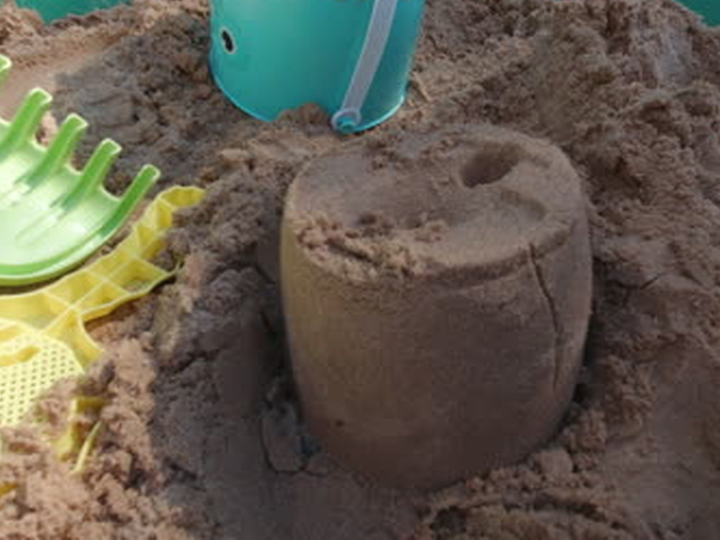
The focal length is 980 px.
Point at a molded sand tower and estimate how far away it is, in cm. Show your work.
Pixel: (439, 300)
Endpoints: (404, 486), (469, 131)
Size in the image = sqrt((469 - 404)^2 + (486 - 131)^2) = 361 px
True size: about 17.0 cm
Depth = focal length * true size / size in the image = 980 * 17.0 / 361 = 46.1 cm
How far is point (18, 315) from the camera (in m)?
0.56
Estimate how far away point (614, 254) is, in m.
0.53
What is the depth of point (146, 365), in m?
0.50
